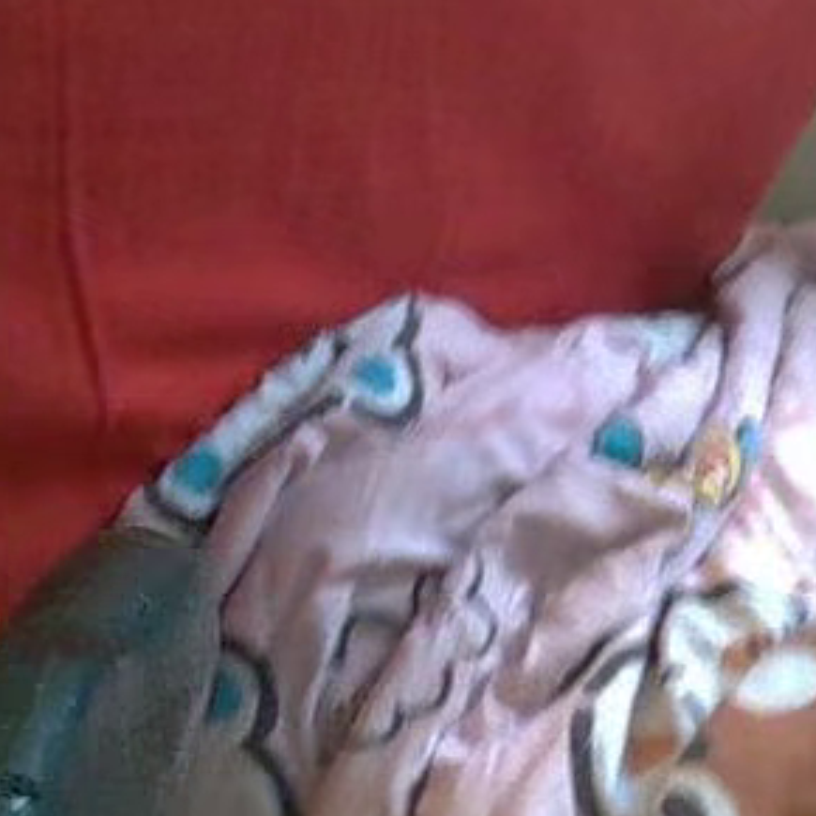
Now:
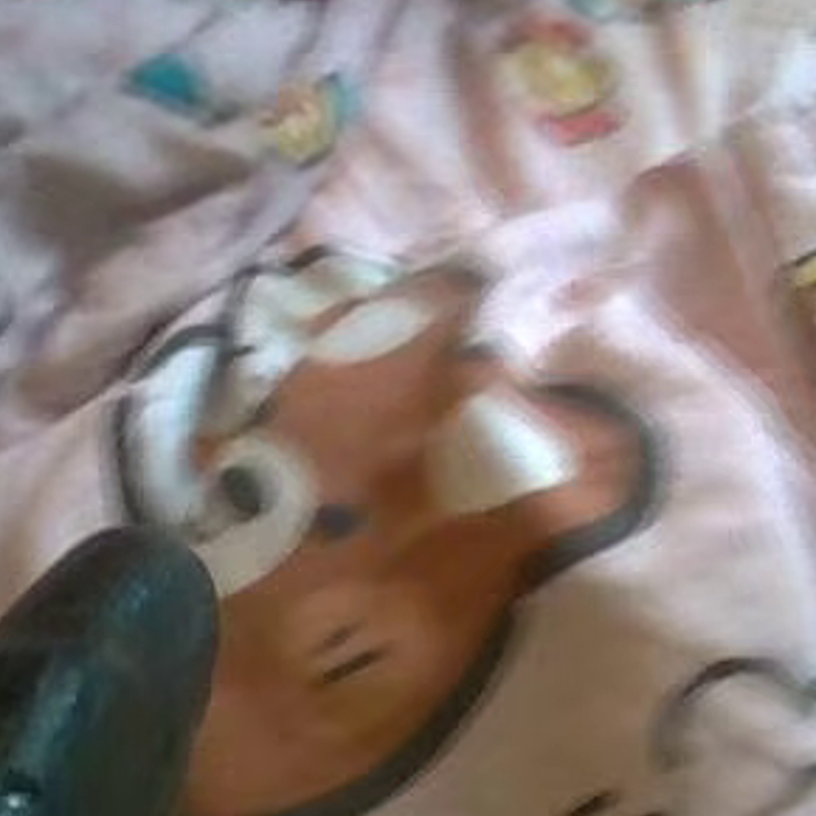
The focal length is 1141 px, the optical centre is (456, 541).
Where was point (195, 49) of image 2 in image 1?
[641, 412]
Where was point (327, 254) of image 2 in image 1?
[737, 588]
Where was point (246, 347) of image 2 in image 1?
[670, 667]
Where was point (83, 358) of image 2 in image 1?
[546, 668]
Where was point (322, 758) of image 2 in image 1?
out of view
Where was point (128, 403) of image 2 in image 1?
[584, 716]
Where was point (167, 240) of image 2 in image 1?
[613, 572]
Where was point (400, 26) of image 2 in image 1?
[793, 355]
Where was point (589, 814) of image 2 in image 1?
out of view
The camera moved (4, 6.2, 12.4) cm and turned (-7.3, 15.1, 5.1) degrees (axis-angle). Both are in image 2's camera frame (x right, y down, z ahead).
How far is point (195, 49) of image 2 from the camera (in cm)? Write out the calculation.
Same point in image 1: (641, 412)
Lens distortion: small
Without the rotation = (641, 412) rotated by (7.3, -15.1, -5.1) degrees = (320, 260)
Disparity in y = 260 − 49 = 211 px
Pixels from centre = 260 − 541 = -281 px
Depth = (focal length × move down − pixels from centre × move ahead) ÷ disparity = (1141 × 6.2 − (-281) × 12.4) ÷ 211 = (7074.2 − (-3484.4)) ÷ 211 = 10558.6 ÷ 211 = 50.0 cm
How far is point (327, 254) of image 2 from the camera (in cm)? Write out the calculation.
Same point in image 1: (737, 588)
Lens distortion: small
Without the rotation = (737, 588) rotated by (7.3, -15.1, -5.1) degrees = (428, 431)
Disparity in y = 431 − 254 = 177 px
Pixels from centre = 431 − 541 = -110 px
Depth = (focal length × move down − pixels from centre × move ahead) ÷ disparity = (1141 × 6.2 − (-110) × 12.4) ÷ 177 = (7074.2 − (-1364)) ÷ 177 = 8438.2 ÷ 177 = 47.7 cm
